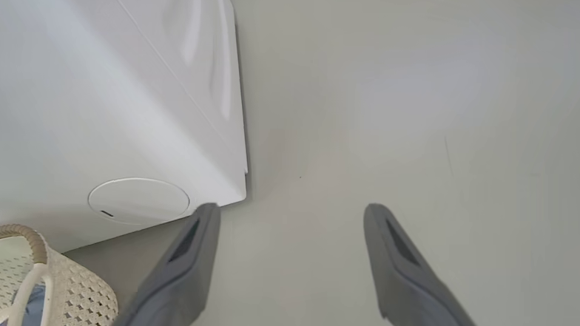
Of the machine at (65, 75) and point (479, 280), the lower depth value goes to the machine at (65, 75).
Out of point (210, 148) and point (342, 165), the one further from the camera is point (342, 165).
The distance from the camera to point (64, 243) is 18 inches.
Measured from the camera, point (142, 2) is 11 inches away.
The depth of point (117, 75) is 10 inches.
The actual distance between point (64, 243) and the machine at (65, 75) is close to 12 inches.
